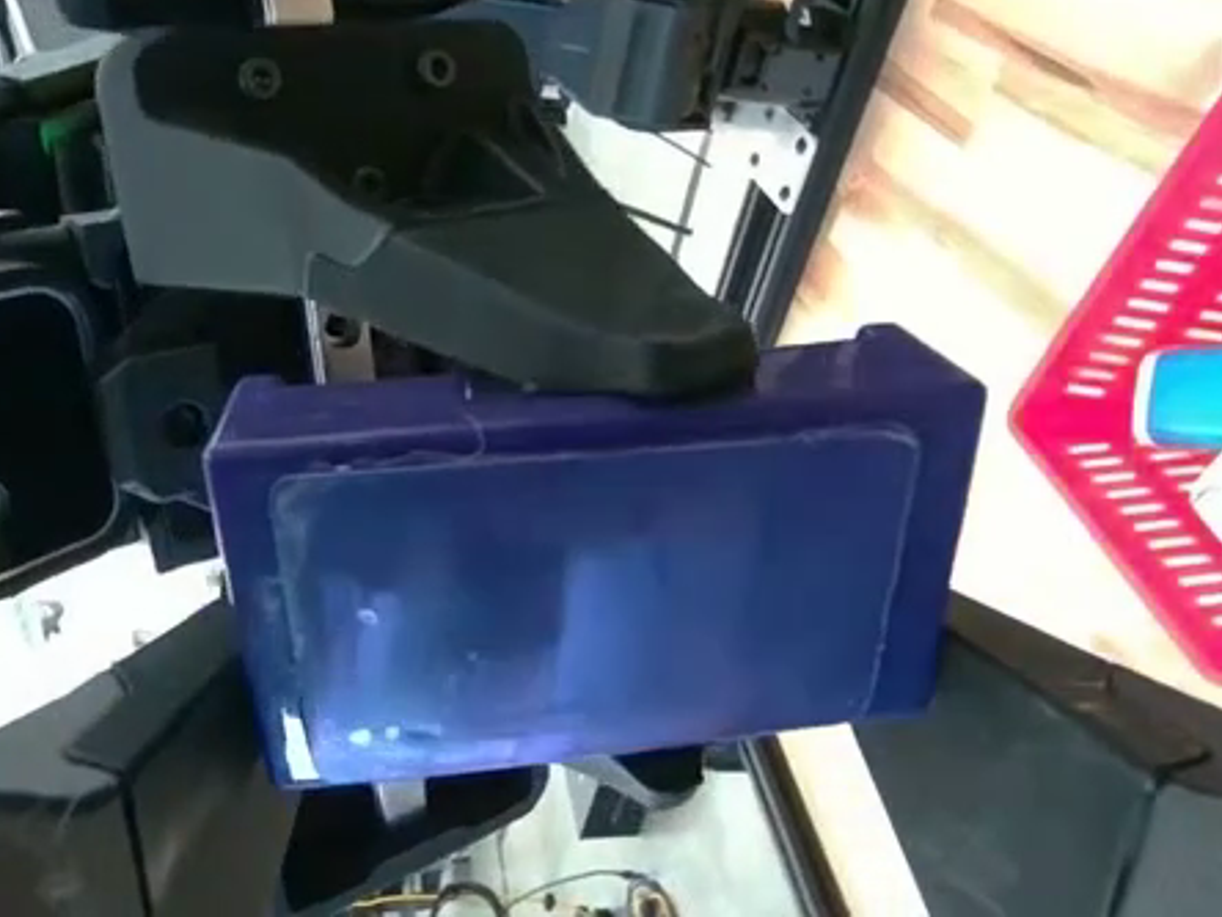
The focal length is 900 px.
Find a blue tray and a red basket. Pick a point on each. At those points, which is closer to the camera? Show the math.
Blue tray: at (560, 576), depth ≈ 7.4 cm
Red basket: at (1171, 287), depth ≈ 27.2 cm
Compare the depths: 7.4 < 27.2
Closer: blue tray
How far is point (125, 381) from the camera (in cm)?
13.4
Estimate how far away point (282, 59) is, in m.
0.11
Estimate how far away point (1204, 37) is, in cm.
30.4
